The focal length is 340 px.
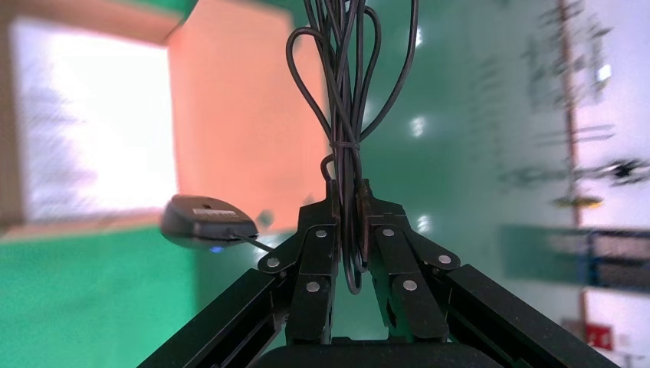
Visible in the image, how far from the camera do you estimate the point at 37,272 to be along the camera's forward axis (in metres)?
0.331

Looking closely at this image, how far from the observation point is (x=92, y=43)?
1.226 ft

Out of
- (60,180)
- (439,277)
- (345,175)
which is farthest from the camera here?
(60,180)

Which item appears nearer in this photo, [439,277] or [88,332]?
[439,277]

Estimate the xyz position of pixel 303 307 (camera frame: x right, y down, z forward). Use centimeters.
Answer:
(-0.6, 2.9, 8.2)

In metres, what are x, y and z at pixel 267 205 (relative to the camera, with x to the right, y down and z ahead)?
(-0.084, 0.024, 0.474)

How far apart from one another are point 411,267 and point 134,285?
398mm

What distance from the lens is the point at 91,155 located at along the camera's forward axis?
36.8 centimetres

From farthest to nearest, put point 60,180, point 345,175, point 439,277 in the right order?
point 60,180, point 345,175, point 439,277

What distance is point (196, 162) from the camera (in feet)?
1.382

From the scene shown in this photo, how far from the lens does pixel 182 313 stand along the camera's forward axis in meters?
0.426

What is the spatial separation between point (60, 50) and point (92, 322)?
29.4 cm

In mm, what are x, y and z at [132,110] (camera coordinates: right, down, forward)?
(-233, -93, 399)

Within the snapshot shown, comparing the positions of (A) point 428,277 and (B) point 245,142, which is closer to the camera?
(A) point 428,277

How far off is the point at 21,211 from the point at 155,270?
145 millimetres

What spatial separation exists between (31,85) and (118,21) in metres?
0.114

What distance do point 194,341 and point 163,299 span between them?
1.294 ft

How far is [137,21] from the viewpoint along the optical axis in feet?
1.275

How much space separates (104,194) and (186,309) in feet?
0.573

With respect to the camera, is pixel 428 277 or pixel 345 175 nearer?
pixel 428 277

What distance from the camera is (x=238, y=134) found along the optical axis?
44.7cm

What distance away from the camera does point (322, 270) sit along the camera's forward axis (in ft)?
0.317

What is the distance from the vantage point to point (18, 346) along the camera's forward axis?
12.65 inches
